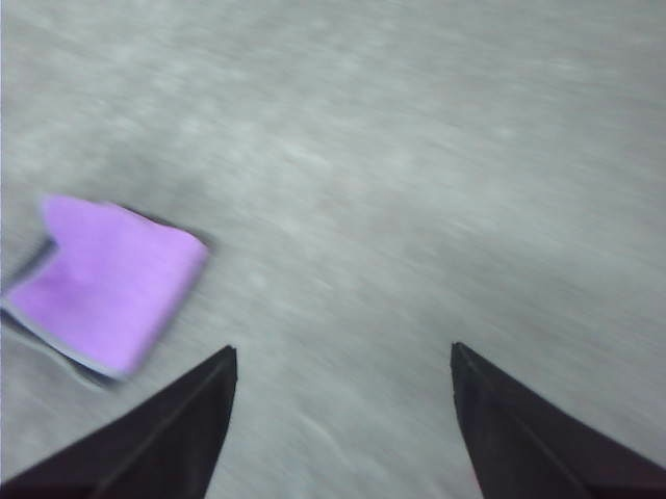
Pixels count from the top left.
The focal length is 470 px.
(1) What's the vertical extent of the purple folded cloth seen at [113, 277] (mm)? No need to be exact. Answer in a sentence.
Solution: It stands 19 mm high.
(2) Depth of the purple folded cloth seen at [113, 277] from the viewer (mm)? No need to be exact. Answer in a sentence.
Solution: It's roughly 356 mm from the lens.
